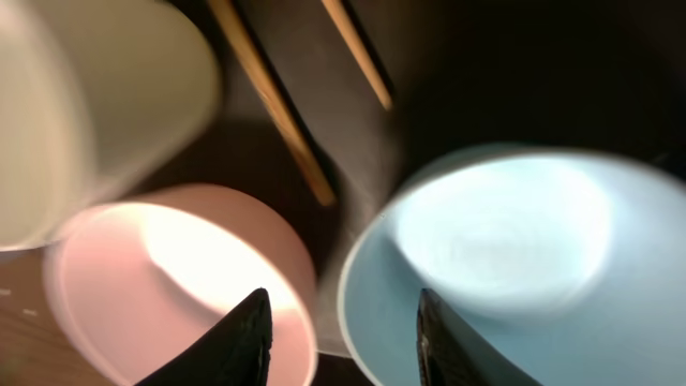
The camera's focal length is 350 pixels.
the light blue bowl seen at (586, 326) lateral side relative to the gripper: Right.
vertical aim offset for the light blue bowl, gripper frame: Down 43 mm.
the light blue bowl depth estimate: 147 mm.
